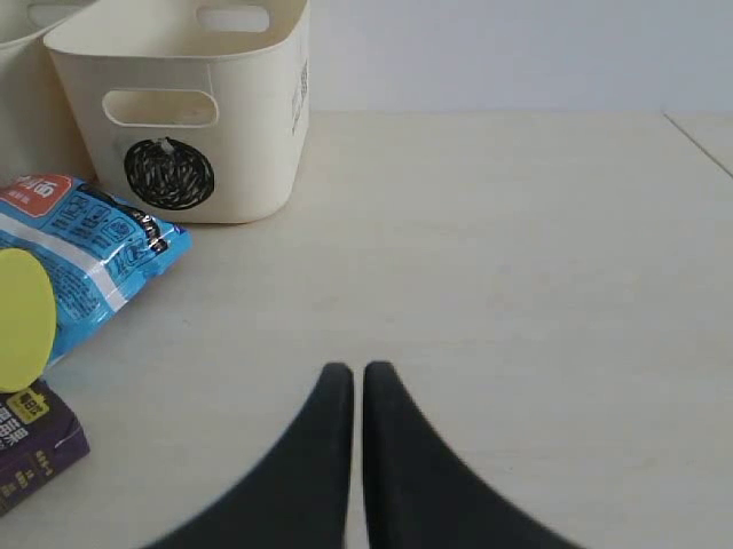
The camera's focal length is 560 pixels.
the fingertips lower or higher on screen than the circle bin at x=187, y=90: lower
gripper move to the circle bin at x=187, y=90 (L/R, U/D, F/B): left: 0.117 metres; up: 0.038 metres; forward: 0.301 metres
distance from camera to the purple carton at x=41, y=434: 0.279 metres
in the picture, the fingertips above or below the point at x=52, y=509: above
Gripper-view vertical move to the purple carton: down
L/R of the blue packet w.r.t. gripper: left
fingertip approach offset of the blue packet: 0.240 metres
